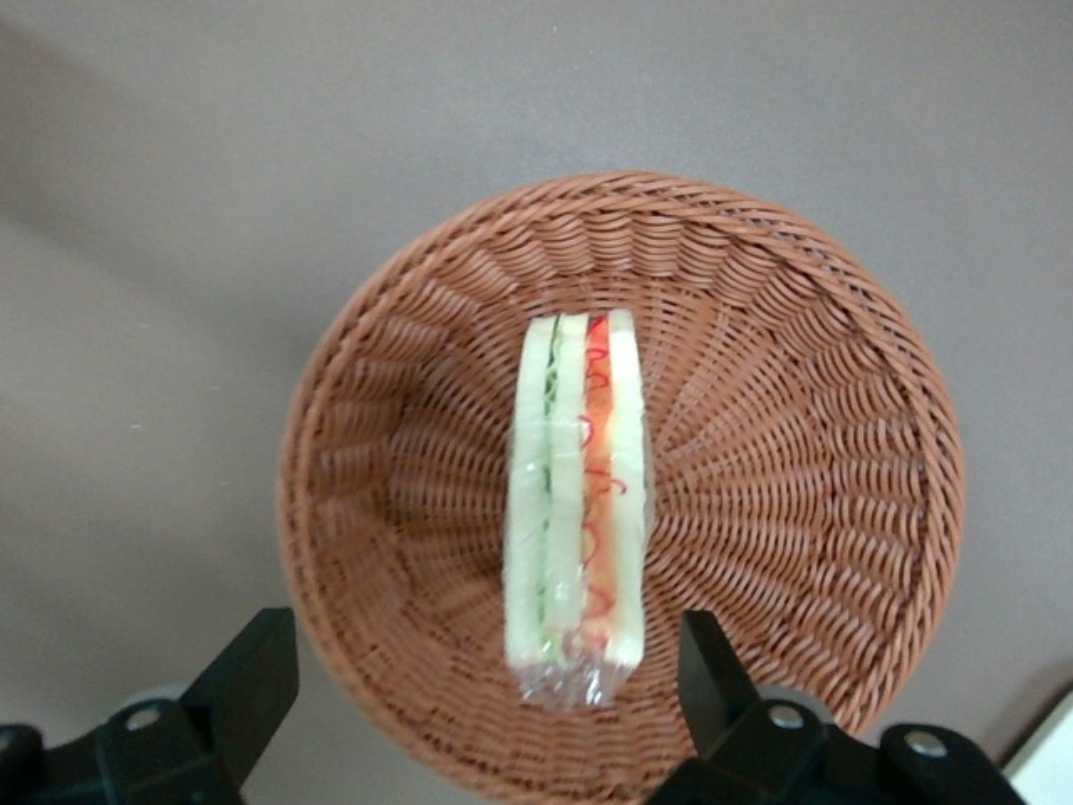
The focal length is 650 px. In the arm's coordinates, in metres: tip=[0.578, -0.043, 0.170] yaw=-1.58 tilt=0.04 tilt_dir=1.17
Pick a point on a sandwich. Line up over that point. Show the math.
Sandwich: at (579, 505)
Where the gripper would land: (512, 534)
Offset right in the picture ~ 0.024 m
Offset up in the picture ~ 0.009 m
Picture right, in the arm's axes = (cos(yaw), sin(yaw)) = (cos(-1.58), sin(-1.58)) = (-0.009, -1.000)
Picture up, in the arm's axes = (-sin(yaw), cos(yaw)) = (1.000, -0.009)
Move = offset right * picture right + offset up * picture up = 0.024 * (-0.009, -1.000) + 0.009 * (1.000, -0.009) = (0.009, -0.024) m
Target = tip + move = (0.578, -0.043) + (0.009, -0.024) = (0.587, -0.067) m
Distance to move = sqrt(0.009**2 + (-0.024)**2) = 0.026 m
Lined up before moving (within 0.02 m)? 0.026 >= 0.02, so no
